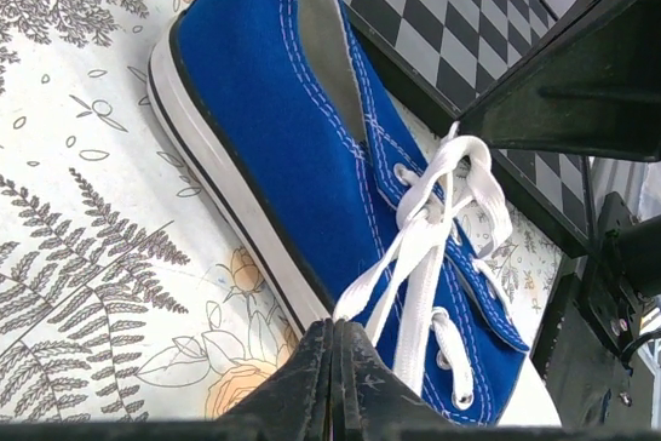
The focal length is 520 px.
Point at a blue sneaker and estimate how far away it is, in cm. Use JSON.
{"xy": [338, 205], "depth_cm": 18.5}
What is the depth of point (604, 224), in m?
0.46
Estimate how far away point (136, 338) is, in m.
0.17
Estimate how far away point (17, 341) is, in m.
0.14
